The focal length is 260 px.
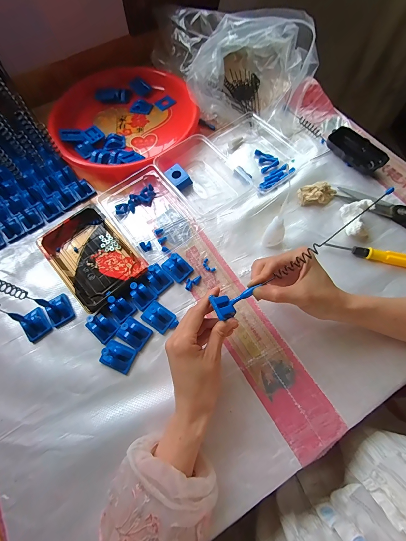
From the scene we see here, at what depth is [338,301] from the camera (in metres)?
0.31

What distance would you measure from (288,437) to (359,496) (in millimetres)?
102

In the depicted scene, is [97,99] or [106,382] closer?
[106,382]

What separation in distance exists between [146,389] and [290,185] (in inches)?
16.51

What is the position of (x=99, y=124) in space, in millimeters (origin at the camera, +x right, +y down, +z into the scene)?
(-227, -322, 565)

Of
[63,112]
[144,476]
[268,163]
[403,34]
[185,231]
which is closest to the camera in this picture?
[144,476]

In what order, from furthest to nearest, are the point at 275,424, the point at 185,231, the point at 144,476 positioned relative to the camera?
the point at 185,231
the point at 275,424
the point at 144,476

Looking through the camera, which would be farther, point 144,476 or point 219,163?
point 219,163

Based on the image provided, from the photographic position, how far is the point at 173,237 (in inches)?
17.37

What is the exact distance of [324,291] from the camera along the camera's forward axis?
0.31 metres

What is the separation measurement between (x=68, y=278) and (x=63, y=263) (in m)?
0.04

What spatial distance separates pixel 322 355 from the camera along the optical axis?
352 mm

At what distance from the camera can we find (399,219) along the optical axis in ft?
1.41

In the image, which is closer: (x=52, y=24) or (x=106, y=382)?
(x=106, y=382)

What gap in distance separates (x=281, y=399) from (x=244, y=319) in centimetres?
11.4

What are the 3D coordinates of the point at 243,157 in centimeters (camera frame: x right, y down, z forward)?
(8.0, -22.5, 51.2)

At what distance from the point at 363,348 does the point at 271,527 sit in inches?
10.46

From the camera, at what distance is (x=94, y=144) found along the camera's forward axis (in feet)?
1.74

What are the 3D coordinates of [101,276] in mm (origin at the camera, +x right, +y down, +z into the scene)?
(-163, 9, 413)

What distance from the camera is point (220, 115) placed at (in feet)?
1.77

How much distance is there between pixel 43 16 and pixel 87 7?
9.6 centimetres

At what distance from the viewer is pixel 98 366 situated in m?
0.36

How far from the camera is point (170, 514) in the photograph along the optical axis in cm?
22.5
